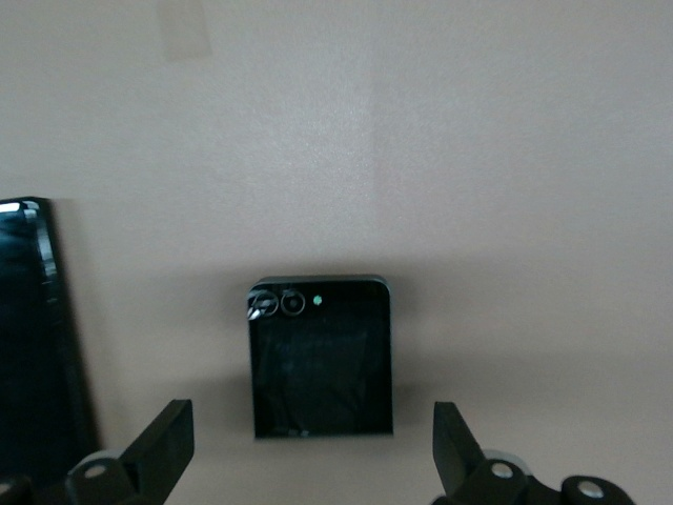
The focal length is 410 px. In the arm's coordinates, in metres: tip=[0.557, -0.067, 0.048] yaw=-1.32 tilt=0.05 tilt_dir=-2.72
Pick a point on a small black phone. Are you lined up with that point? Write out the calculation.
Small black phone: at (321, 359)
Going straight down, the gripper lands at: (317, 378)
Offset right in the picture ≈ 0.002 m
Offset up in the picture ≈ 0.009 m
Picture right, in the arm's axes = (cos(yaw), sin(yaw)) = (cos(-1.32), sin(-1.32)) = (0.248, -0.969)
Picture up, in the arm's axes = (-sin(yaw), cos(yaw)) = (0.969, 0.248)
Move = offset right × picture right + offset up × picture up = 0.002 × (0.248, -0.969) + 0.009 × (0.969, 0.248) = (0.009, 0.000) m
Target = tip + move = (0.557, -0.067) + (0.009, 0.000) = (0.566, -0.067) m
Distance to move = √(0.009² + 0.000²) = 0.009 m
Lined up (within 0.02 m)? 0.009 < 0.02, so yes
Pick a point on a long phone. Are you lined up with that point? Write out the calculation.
Long phone: at (32, 337)
Going straight down, the gripper lands at: (317, 378)
Offset right in the picture ≈ -0.144 m
Offset up in the picture ≈ 0.018 m
Picture right, in the arm's axes = (cos(yaw), sin(yaw)) = (cos(-1.32), sin(-1.32)) = (0.248, -0.969)
Picture up, in the arm's axes = (-sin(yaw), cos(yaw)) = (0.969, 0.248)
Move = offset right × picture right + offset up × picture up = -0.144 × (0.248, -0.969) + 0.018 × (0.969, 0.248) = (-0.018, 0.144) m
Target = tip + move = (0.557, -0.067) + (-0.018, 0.144) = (0.539, 0.077) m
Distance to move = √((-0.018)² + 0.144²) = 0.145 m
Lined up (within 0.02 m)? 0.145 ≥ 0.02, so no
